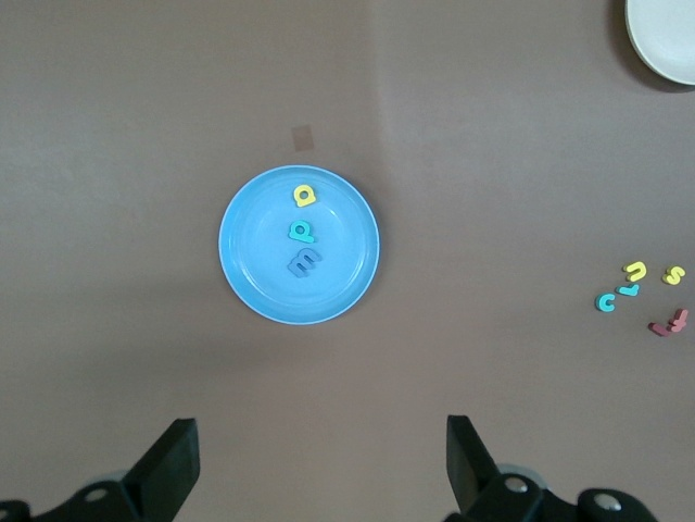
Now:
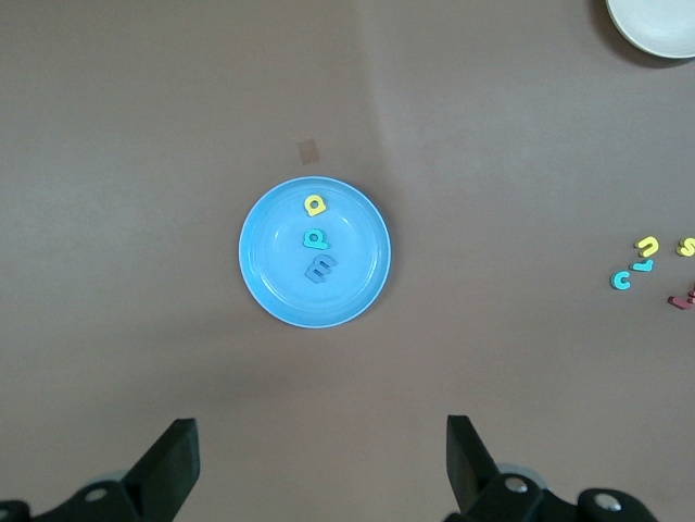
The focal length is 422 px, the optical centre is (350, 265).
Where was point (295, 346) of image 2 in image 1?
[271, 340]
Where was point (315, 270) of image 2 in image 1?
[298, 263]
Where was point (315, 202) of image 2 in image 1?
[305, 193]
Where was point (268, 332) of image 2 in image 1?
[243, 323]
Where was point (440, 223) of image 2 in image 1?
[432, 227]
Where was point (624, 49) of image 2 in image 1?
[637, 68]
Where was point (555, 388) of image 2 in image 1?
[529, 404]
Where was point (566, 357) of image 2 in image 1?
[544, 374]
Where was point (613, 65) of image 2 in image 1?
[623, 84]
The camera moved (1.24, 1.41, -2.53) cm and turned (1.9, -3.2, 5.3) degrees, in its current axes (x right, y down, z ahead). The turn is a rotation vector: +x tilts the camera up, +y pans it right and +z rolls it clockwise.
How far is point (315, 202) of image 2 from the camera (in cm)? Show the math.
Same point in image 1: (305, 193)
Lens distortion: small
Without the rotation = (305, 193) rotated by (-1.9, 3.2, -5.3) degrees = (323, 211)
Disparity in y = 211 - 202 = 9 px, too small to triangulate
Depth ≈ 55.3 cm
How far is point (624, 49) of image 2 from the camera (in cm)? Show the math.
Same point in image 1: (637, 68)
Lens distortion: small
Without the rotation = (637, 68) rotated by (-1.9, 3.2, -5.3) degrees = (648, 50)
Disparity in x = 648 - 624 = 24 px
Pixels from centre = 648 - 350 = 298 px
Depth = (focal length × move right - pixels from centre × move ahead) / disparity = (422 × 1.24 - 298 × (-2.53)) / 24 = (523.28 - (-753.94)) / 24 = 1277.22 / 24 = 53.2 cm
